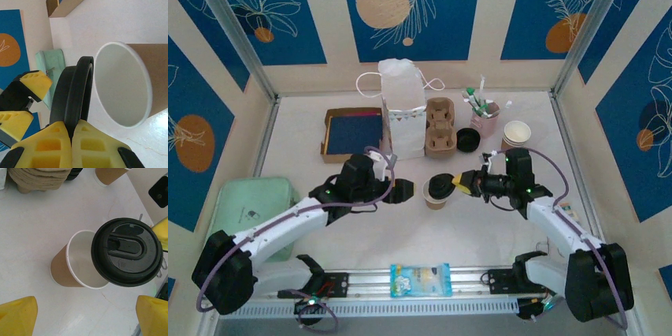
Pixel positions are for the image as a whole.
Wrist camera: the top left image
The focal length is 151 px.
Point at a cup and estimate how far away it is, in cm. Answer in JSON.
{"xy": [161, 80], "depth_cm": 12.0}
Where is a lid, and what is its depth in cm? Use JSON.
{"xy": [75, 93], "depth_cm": 9.1}
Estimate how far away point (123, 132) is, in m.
0.314
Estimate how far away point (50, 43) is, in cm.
80.8
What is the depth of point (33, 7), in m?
0.759
